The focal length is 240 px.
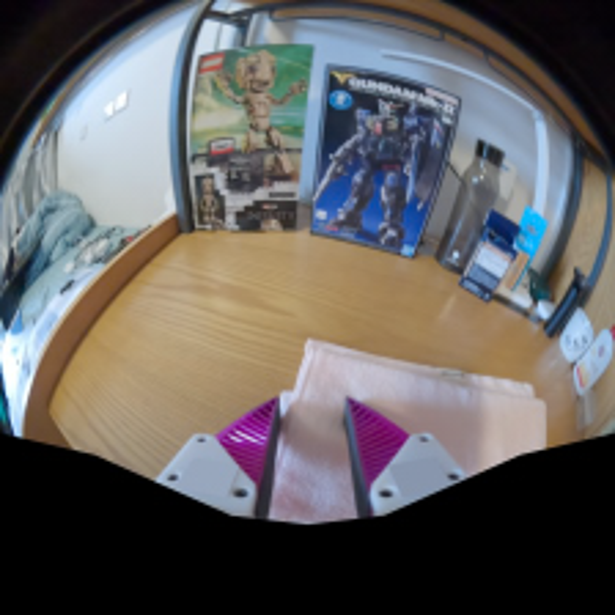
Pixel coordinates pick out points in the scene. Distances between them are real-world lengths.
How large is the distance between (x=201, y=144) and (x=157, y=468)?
442 millimetres

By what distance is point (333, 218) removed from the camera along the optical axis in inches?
15.02

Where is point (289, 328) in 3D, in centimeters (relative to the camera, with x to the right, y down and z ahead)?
(-2.0, 2.4, 26.6)

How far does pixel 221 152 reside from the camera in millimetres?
313

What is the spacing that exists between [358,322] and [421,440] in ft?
0.635

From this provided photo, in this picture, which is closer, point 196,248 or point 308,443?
point 308,443

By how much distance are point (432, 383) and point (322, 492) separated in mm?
156

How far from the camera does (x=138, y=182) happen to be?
0.585m

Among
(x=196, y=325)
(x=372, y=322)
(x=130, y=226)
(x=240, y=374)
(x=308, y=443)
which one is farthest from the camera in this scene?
(x=130, y=226)

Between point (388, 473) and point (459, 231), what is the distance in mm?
402

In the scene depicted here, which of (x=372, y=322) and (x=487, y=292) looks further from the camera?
(x=487, y=292)

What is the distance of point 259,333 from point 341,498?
0.186 metres

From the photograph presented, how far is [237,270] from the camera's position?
1.087ft

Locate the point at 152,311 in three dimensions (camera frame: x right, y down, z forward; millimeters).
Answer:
(-201, 6, 264)

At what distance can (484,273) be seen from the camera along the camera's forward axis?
0.312 meters

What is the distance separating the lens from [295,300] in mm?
297

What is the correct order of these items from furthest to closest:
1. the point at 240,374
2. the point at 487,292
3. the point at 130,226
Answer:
the point at 130,226, the point at 487,292, the point at 240,374

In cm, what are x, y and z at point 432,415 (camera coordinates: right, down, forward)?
(12.2, 10.7, 19.4)

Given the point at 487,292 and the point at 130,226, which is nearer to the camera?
the point at 487,292

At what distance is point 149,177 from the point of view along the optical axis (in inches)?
22.33

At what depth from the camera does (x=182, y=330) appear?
24.9 cm

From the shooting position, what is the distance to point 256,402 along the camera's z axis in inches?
7.94

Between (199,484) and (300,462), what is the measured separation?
12.0 centimetres
